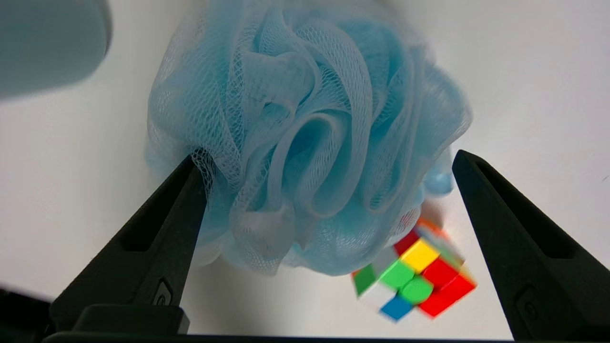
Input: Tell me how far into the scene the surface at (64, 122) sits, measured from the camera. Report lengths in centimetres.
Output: It's about 20.3 centimetres away.
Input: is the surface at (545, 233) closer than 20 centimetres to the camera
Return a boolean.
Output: true
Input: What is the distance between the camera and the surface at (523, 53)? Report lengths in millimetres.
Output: Maybe 203 millimetres.
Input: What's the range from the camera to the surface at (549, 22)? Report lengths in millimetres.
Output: Looks like 197 millimetres.
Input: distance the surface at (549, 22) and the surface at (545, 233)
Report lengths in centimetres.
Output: It comes to 18.4 centimetres.
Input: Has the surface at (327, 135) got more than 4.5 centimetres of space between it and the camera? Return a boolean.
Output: true
